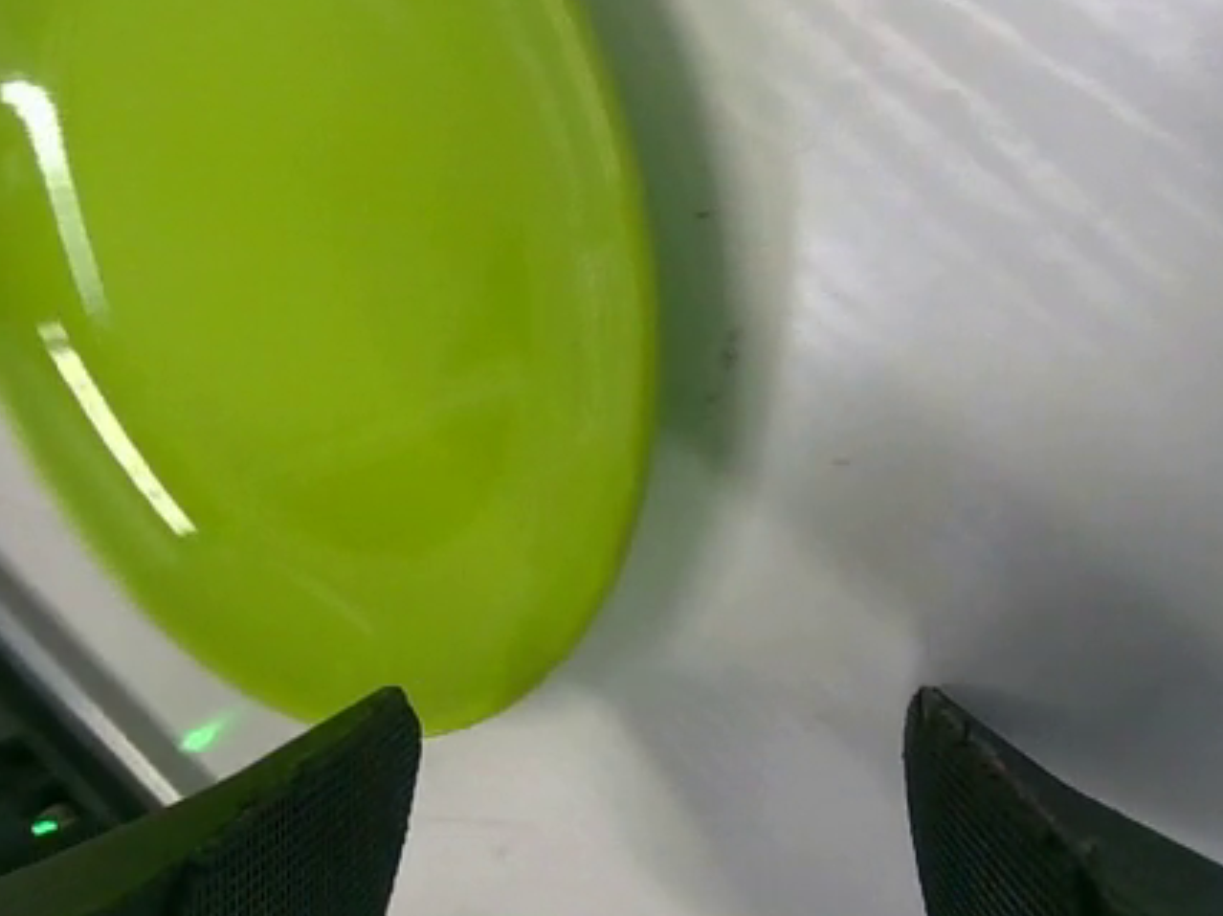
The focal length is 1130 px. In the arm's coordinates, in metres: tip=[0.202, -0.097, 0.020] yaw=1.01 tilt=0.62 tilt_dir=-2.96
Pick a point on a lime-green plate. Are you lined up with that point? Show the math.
Lime-green plate: pixel (282, 202)
Spot straight below the gripper: (711, 647)
Offset right in the image ~ -0.074 m
Offset up in the image ~ 0.058 m
Image right, in the arm's axes = (cos(yaw), sin(yaw)) = (cos(1.01), sin(1.01)) = (0.532, 0.847)
Image up, in the arm's axes = (-sin(yaw), cos(yaw)) = (-0.847, 0.532)
Move = offset right * image right + offset up * image up = -0.074 * (0.532, 0.847) + 0.058 * (-0.847, 0.532) = (-0.088, -0.032) m
New position = tip + move = (0.202, -0.097) + (-0.088, -0.032) = (0.114, -0.129) m
Distance to move = sqrt((-0.088)**2 + (-0.032)**2) = 0.094 m
Lined up (within 0.02 m)? 0.094 >= 0.02, so no
